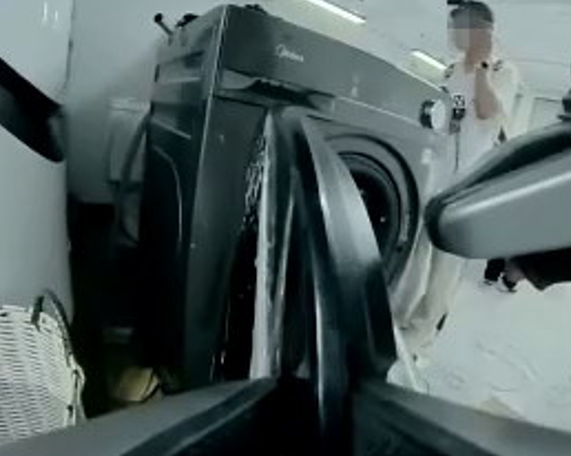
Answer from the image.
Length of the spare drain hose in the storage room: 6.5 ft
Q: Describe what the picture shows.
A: A dark front-loading washing machine with its door open stands in a bright room, with a white woven basket at the lower left, a person in the background and dark gripper parts at the edges.
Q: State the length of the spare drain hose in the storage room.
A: 6.5 ft
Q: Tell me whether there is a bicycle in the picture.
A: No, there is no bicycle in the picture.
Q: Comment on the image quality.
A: The image is somewhat soft and low in resolution, with a cool, greenish tint.
Q: how far away is the open washing machine door at 383,193 from the camera in this shot
I need it in inches. Roughly is fine.
A: Approx. 27 inches
